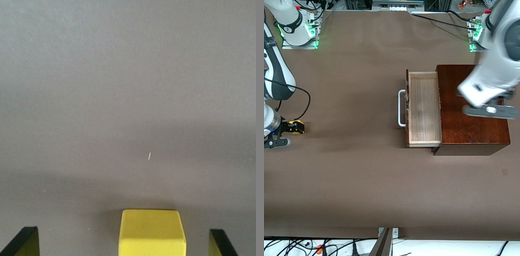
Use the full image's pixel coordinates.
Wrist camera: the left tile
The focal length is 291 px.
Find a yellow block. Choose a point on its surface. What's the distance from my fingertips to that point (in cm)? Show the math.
Where the fingertips would meet: pixel (126, 236), depth ≈ 16.4 cm
Yellow block: pixel (150, 254), depth ≈ 21.0 cm
Ahead = object depth − fingertip depth = 21.0 − 16.4 = 4.6 cm
Right of the fingertips ≈ 1.5 cm
Down from the fingertips ≈ 3.0 cm
Straight-line distance = √(ahead² + right² + down²) = √(4.6² + 1.5² + 3.0²) = 5.7 cm
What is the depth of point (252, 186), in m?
0.25
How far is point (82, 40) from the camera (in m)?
0.23
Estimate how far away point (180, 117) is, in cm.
24.2
